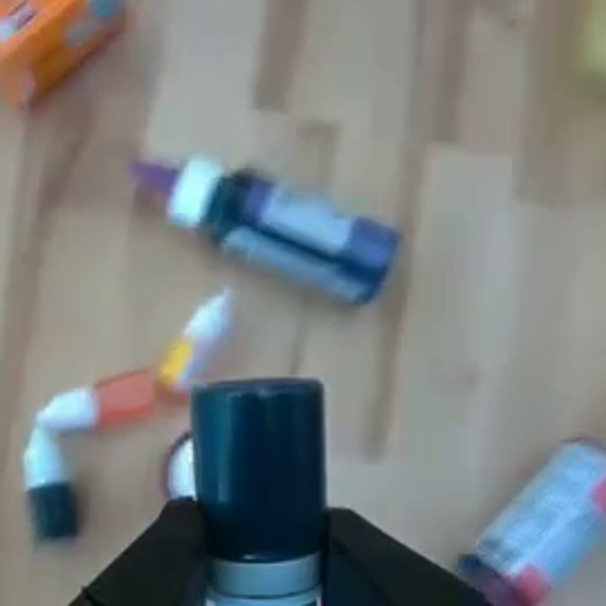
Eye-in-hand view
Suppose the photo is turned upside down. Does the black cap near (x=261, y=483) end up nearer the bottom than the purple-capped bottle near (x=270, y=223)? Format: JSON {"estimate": "no"}
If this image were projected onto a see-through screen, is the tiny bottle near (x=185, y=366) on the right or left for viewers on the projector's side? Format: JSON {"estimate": "left"}
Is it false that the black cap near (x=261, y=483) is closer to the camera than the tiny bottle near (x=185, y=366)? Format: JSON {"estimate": "no"}
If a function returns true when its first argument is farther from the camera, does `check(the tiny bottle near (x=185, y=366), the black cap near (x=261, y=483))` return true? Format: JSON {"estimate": "yes"}
